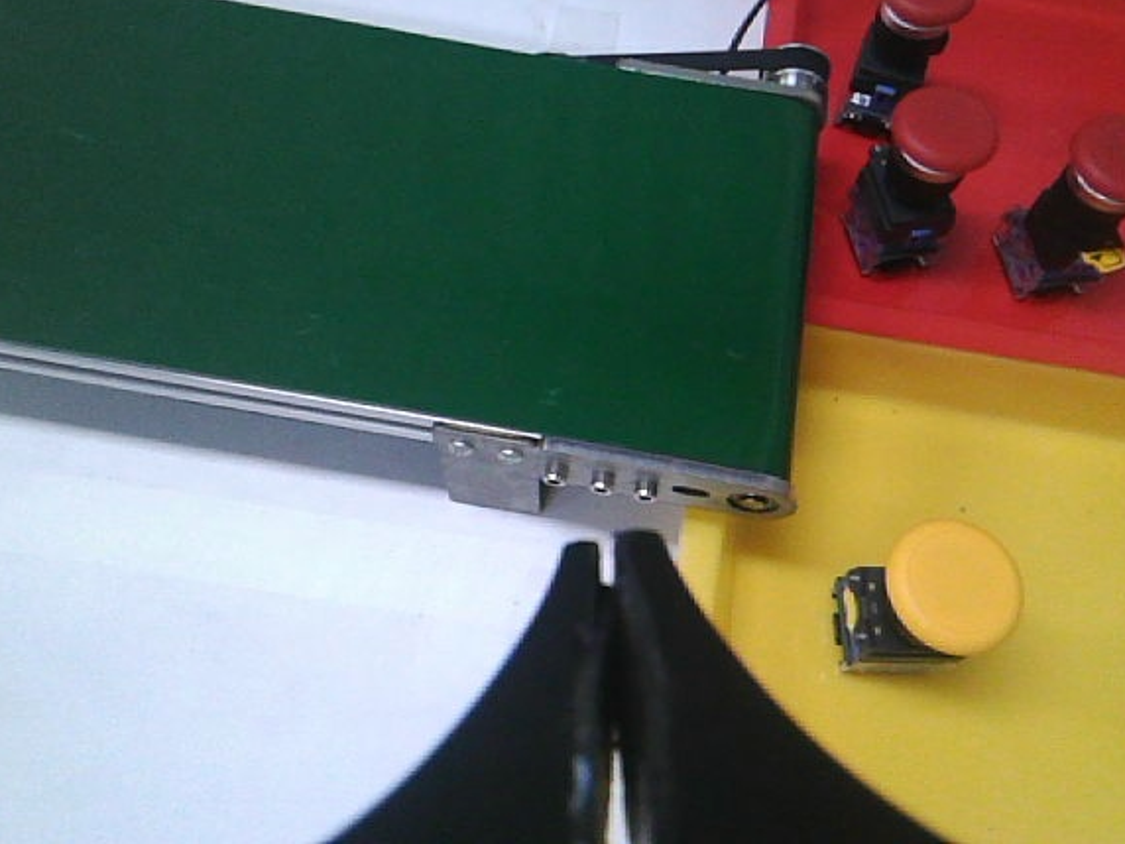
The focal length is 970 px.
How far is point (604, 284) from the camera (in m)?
0.320
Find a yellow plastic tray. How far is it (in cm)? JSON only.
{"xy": [1092, 730], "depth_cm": 33.2}
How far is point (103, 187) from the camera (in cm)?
32.5
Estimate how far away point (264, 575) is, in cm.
34.0
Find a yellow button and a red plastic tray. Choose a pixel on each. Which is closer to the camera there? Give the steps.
Yellow button: at (952, 579), depth ≈ 27.4 cm
Red plastic tray: at (1057, 56), depth ≈ 47.3 cm
Depths: 27.4 < 47.3
Closer to the camera: yellow button
